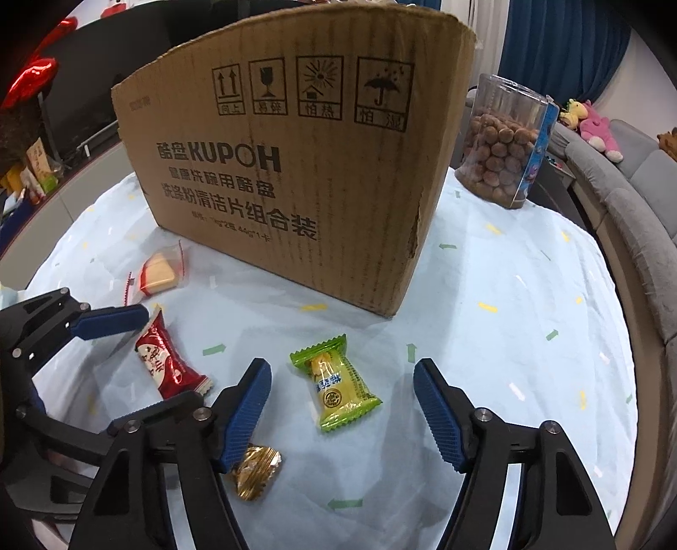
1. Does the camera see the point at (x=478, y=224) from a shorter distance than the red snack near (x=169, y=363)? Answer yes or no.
No
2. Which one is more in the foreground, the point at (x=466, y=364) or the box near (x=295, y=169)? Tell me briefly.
Going with the box near (x=295, y=169).
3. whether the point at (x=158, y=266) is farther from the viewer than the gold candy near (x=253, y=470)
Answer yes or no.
Yes
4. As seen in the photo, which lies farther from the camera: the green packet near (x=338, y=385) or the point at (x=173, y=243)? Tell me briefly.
The point at (x=173, y=243) lies farther out.
